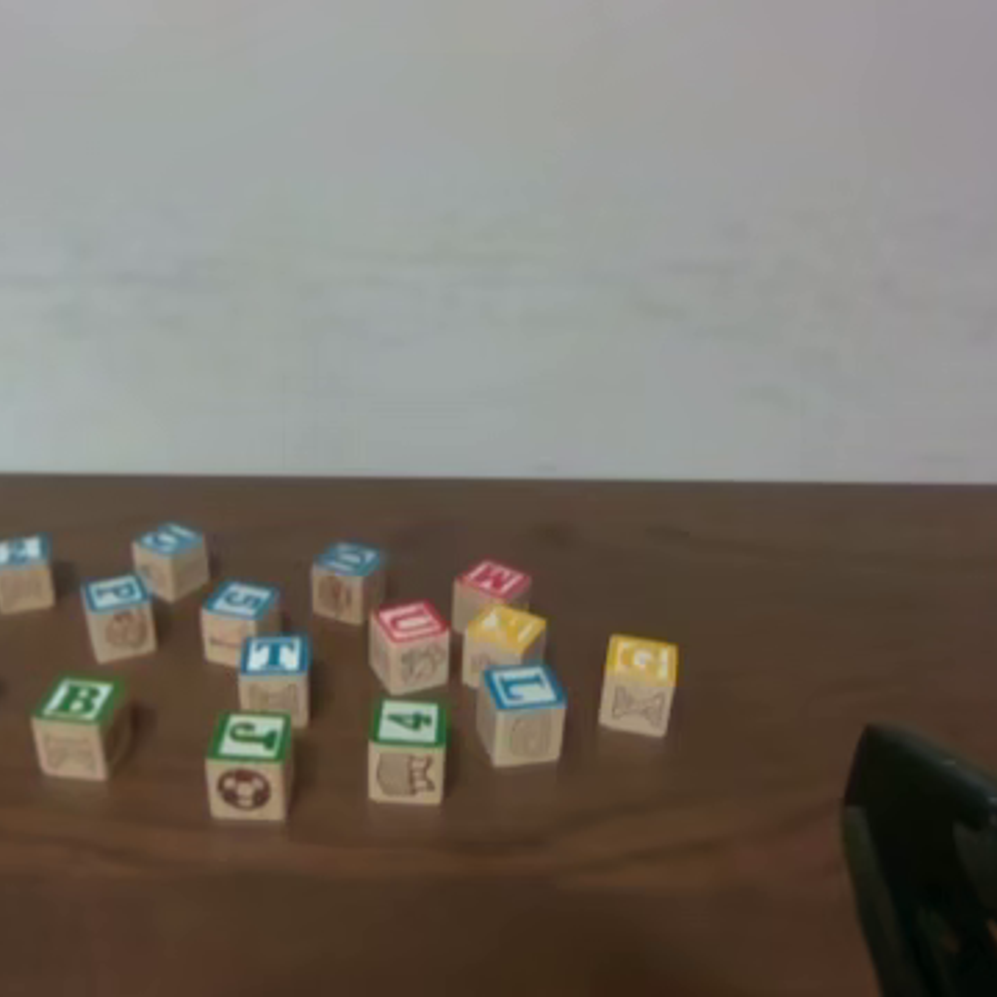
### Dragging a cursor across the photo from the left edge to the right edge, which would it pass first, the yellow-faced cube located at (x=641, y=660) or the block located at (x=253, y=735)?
The block

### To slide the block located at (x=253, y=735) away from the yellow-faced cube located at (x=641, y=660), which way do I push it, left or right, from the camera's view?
Left

